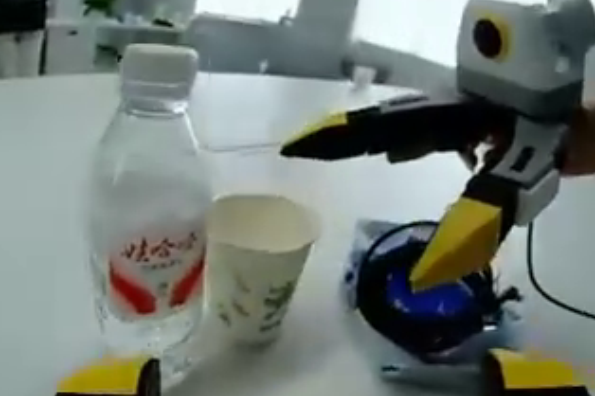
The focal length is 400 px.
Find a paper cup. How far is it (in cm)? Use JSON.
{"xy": [262, 235], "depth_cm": 26.3}
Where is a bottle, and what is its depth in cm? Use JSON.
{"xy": [148, 169], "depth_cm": 14.7}
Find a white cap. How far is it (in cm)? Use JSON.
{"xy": [158, 71], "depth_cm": 14.1}
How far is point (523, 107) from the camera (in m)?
0.205
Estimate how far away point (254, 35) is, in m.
2.454
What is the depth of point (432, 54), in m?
2.586
